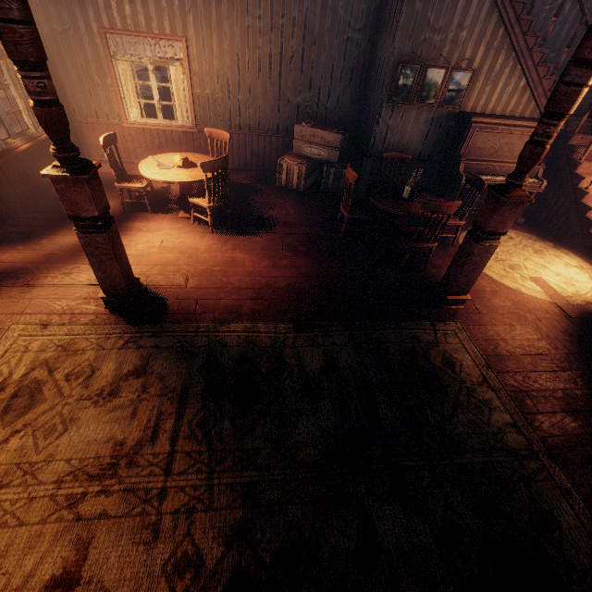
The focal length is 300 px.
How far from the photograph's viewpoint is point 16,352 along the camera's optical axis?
10.1 feet

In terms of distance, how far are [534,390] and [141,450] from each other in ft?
13.4

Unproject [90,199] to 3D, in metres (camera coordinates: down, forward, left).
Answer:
(-0.91, 2.80, 1.95)

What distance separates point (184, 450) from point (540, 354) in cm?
428

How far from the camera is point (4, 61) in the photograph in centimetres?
477

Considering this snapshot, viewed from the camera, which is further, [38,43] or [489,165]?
[489,165]

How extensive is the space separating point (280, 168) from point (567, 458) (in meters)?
6.49

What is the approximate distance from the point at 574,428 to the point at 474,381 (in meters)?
1.00

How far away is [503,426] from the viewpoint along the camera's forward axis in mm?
2943

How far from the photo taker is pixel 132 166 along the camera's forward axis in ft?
23.0

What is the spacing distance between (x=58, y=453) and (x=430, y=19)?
7.76 meters

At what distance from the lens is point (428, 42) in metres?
5.22

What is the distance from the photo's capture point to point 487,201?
11.3 ft

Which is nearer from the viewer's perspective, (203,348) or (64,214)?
(203,348)

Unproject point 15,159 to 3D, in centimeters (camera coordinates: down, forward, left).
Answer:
(-231, 501, 475)

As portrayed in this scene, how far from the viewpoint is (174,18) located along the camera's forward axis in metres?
5.64

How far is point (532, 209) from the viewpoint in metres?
6.96

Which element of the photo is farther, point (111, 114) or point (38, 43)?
point (111, 114)

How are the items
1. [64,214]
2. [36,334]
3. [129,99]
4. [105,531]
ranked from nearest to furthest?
[105,531] < [36,334] < [64,214] < [129,99]

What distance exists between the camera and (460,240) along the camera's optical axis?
575 centimetres

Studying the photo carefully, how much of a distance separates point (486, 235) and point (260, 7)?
236 inches

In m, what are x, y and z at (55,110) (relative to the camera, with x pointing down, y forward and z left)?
(-1.49, 2.38, 1.94)

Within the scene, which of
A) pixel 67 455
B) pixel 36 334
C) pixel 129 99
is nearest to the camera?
pixel 67 455
